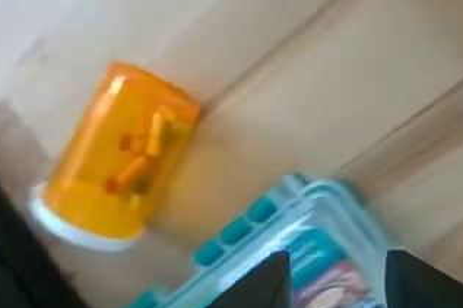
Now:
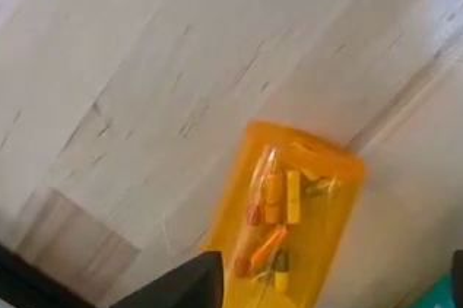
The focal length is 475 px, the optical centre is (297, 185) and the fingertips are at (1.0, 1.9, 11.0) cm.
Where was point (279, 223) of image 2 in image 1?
[142, 152]
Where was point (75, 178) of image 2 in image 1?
[18, 90]
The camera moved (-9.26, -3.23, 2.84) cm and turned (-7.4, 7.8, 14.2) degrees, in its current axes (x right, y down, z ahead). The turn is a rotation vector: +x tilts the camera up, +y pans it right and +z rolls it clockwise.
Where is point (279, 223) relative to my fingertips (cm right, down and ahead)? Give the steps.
Same point in image 1: (142, 152)
Lens distortion: small
Without the rotation = (142, 152) rotated by (7.4, -7.8, -14.2) degrees = (53, 137)
Parallax in x = 53 − 279 = -226 px
Pixels from centre = 53 − 297 = -244 px
Depth = (focal length × move right − pixels from centre × move ahead) ÷ parallax = (475 × (-9.26) − (-244) × 2.84) ÷ (-226) = (-4398.5 − (-692.96)) ÷ (-226) = -3705.54 ÷ (-226) = 16.4 cm
Right of the camera = (x − centre x) × depth ÷ focal length = (279 − 297) × 16.4 ÷ 475 = -0.6 cm
Down from the camera = (y − centre y) × depth ÷ focal length = (223 − 185) × 16.4 ÷ 475 = 1.3 cm
From the fingertips = (right, down, depth) − fingertips = (-0.6, 1.3, 16.4) − (1.0, 1.9, 11.0) = (-1.6, -0.6, 5.4) cm
Between the fingers? no
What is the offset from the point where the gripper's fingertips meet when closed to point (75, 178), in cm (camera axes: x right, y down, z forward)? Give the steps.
Same point in image 1: (18, 90)
Lens distortion: small
Without the rotation = (18, 90) rotated by (7.4, -7.8, -14.2) degrees = (-112, 102)
Parallax in x = -112 − 75 = -187 px
Pixels from centre = -112 − 297 = -409 px
Depth = (focal length × move right − pixels from centre × move ahead) ÷ parallax = (475 × (-9.26) − (-409) × 2.84) ÷ (-187) = (-4398.5 − (-1161.56)) ÷ (-187) = -3236.94 ÷ (-187) = 17.3 cm
Right of the camera = (x − centre x) × depth ÷ focal length = (75 − 297) × 17.3 ÷ 475 = -8.1 cm
Down from the camera = (y − centre y) × depth ÷ focal length = (178 − 185) × 17.3 ÷ 475 = -0.3 cm
From the fingertips = (right, down, depth) − fingertips = (-8.1, -0.3, 17.3) − (1.0, 1.9, 11.0) = (-9.1, -2.2, 6.3) cm
Between the fingers? no
